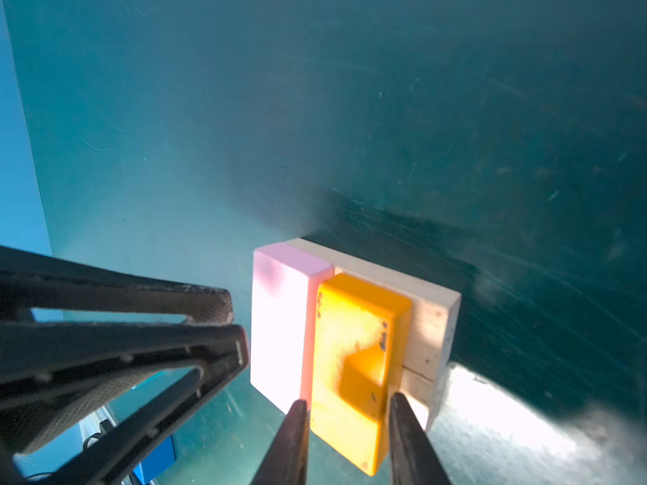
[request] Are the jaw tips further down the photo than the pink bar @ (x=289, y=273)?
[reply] yes
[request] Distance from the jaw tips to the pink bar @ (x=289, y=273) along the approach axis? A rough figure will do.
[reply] 1 inch
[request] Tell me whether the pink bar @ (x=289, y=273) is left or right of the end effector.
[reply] left
